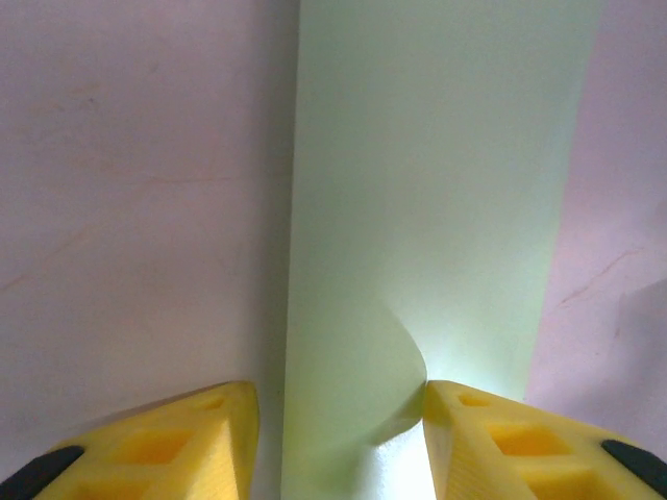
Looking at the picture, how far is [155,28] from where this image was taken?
0.07m

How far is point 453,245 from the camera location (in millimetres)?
108

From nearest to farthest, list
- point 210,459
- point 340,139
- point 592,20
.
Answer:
point 210,459 → point 340,139 → point 592,20

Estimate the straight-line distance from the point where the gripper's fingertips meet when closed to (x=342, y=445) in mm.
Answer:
14

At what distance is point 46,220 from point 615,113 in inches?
5.82

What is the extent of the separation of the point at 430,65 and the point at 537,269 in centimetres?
7.3

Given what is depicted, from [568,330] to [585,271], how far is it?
0.074 ft

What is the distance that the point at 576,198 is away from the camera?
4.94 inches

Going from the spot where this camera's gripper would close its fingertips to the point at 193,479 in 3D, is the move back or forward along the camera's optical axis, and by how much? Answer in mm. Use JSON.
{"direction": "back", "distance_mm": 36}

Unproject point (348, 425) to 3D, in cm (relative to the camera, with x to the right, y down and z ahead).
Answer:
(0.4, 4.3, 9.9)

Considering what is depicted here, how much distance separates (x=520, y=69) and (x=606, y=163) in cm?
5.0

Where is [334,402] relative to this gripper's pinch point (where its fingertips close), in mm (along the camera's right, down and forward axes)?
(-2, 1, 3)

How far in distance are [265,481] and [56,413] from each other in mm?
50

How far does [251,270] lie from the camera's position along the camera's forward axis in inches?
3.37

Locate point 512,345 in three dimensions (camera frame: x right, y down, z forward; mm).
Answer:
(58, 31, 132)

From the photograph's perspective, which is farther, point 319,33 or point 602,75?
point 602,75

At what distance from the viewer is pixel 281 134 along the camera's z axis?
3.16 inches

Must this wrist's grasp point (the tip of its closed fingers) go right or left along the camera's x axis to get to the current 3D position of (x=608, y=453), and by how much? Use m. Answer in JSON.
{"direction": "right", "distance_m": 0.039}

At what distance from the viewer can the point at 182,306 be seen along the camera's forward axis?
82mm

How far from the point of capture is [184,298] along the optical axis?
0.266 ft

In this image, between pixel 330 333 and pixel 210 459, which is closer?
pixel 210 459

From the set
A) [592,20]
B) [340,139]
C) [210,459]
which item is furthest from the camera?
[592,20]

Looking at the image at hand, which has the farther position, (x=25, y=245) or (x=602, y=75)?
(x=602, y=75)

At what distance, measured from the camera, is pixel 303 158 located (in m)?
0.08

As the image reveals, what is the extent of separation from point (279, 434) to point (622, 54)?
140mm

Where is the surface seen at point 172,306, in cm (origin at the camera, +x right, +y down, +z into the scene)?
(-3.2, 1.1, 8.1)

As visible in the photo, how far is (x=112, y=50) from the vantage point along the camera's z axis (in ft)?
0.21
